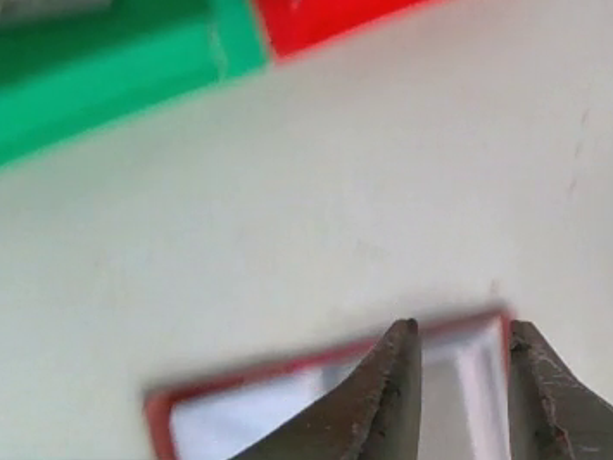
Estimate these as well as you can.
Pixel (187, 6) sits 0.29 meters from the camera.
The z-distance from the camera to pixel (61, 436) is 0.32 meters.
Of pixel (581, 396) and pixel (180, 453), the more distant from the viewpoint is pixel (180, 453).
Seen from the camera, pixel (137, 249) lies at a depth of 0.31 meters.
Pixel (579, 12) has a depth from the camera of 0.31 meters.
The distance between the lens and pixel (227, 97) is 0.30 meters.
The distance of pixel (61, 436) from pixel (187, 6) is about 0.17 meters.
